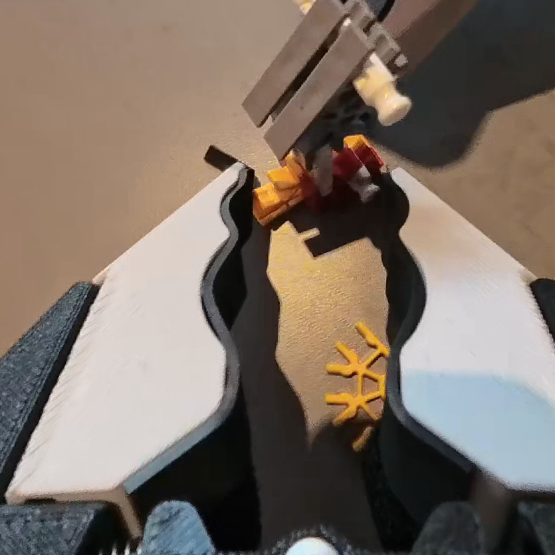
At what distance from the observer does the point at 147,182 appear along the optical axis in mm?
161

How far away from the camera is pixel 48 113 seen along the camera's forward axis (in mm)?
166

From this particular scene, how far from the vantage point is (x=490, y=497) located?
0.063 m

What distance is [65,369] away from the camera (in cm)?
8.2

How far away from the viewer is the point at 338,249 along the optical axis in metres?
0.152

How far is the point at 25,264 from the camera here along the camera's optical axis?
0.527ft

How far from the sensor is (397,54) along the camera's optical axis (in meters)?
0.089

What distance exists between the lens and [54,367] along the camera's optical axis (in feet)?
0.270

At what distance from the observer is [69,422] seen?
7.5 centimetres

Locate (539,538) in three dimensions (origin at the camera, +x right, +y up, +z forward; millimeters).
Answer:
(29, -28, 58)
